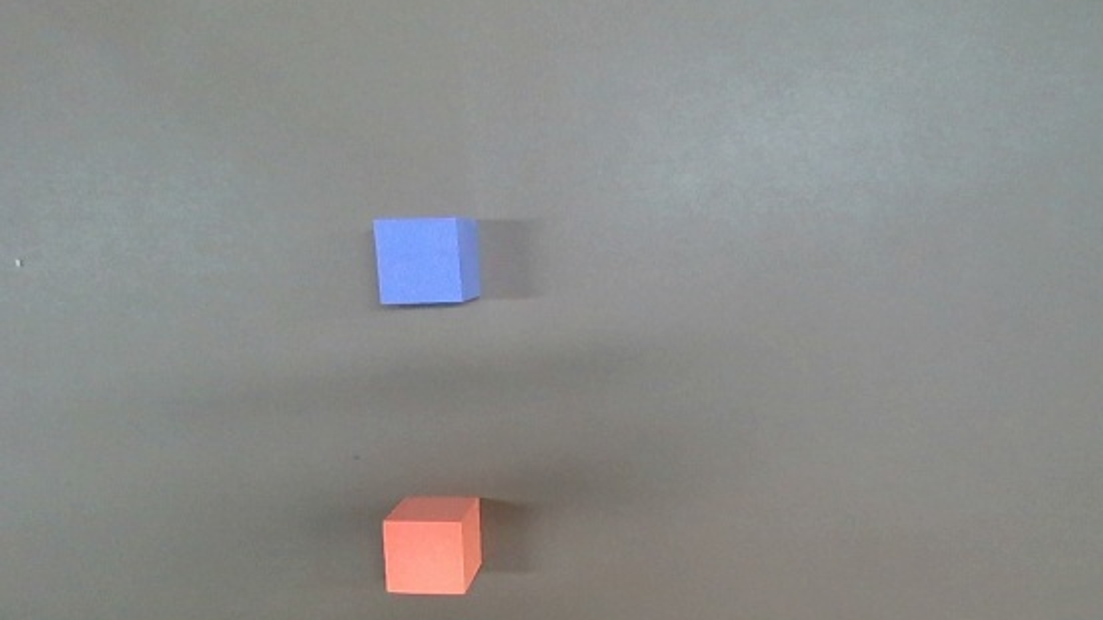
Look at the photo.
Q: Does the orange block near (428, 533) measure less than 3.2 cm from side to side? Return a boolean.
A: false
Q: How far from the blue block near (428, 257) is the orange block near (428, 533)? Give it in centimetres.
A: They're about 21.2 cm apart.
